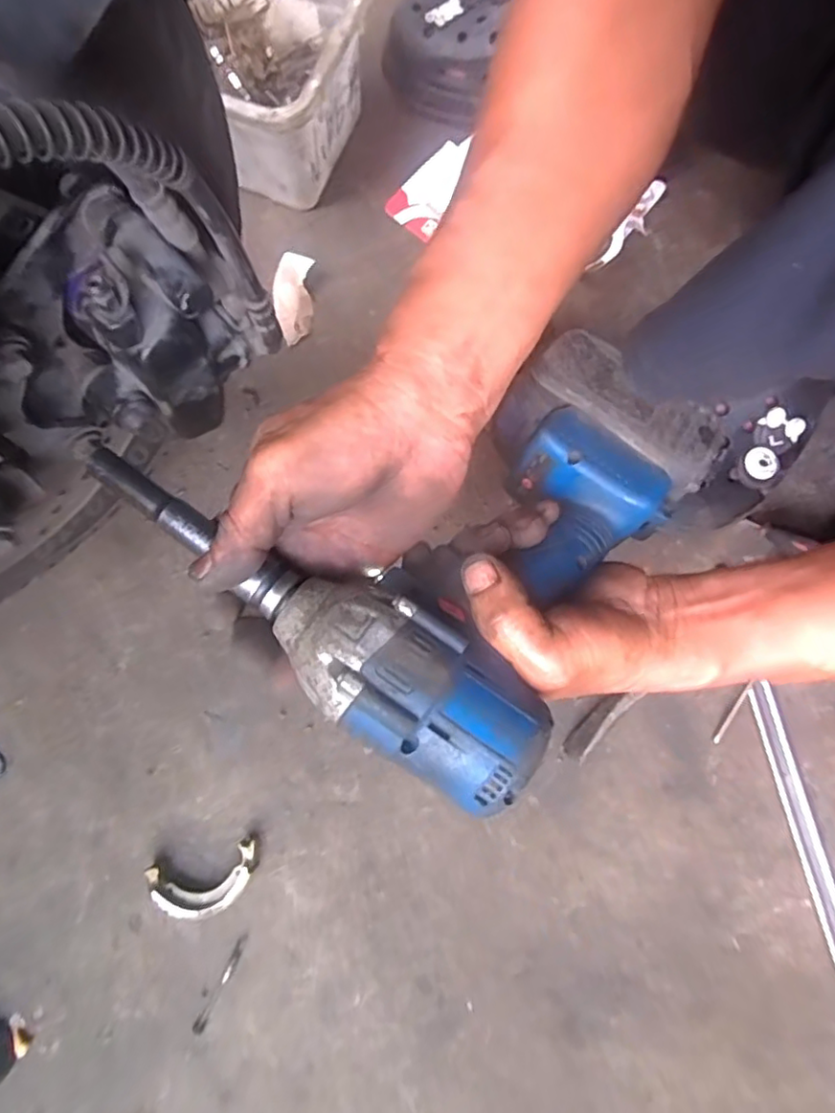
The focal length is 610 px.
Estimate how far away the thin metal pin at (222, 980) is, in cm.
39.7
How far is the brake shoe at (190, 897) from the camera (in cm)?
40.0
